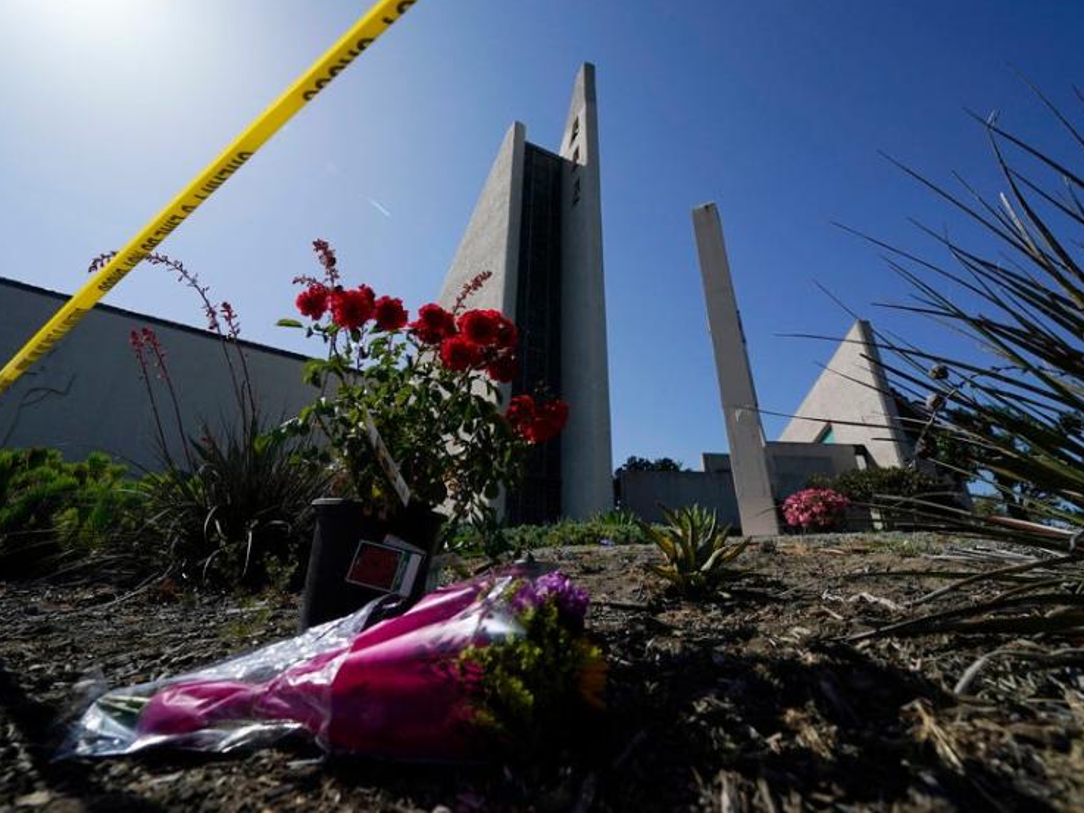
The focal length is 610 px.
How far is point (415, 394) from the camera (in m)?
0.829
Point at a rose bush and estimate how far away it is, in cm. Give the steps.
Pixel: (415, 396)
Opposite edges: (297, 302), (518, 478)
Apparent size = √((518 − 297)² + (478 − 302)²) = 283 px
True size ≈ 38.0 cm
Distance from the camera = focal length × true size ÷ apparent size = 610 × 38.0 ÷ 283 = 81.9 cm
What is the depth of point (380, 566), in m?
0.759
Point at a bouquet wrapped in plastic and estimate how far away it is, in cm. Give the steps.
Pixel: (380, 682)
Opposite edges: (75, 731), (592, 643)
Apparent size = √((592 − 75)² + (731 − 643)²) = 524 px
True size ≈ 48.8 cm
Distance from the camera = focal length × true size ÷ apparent size = 610 × 48.8 ÷ 524 = 56.8 cm
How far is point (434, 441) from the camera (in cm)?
81.7
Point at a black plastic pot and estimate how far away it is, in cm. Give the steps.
Pixel: (365, 557)
Opposite edges: (300, 594), (444, 516)
Apparent size = √((444 − 300)² + (594 − 516)²) = 164 px
True size ≈ 20.4 cm
Distance from the camera = focal length × true size ÷ apparent size = 610 × 20.4 ÷ 164 = 75.9 cm
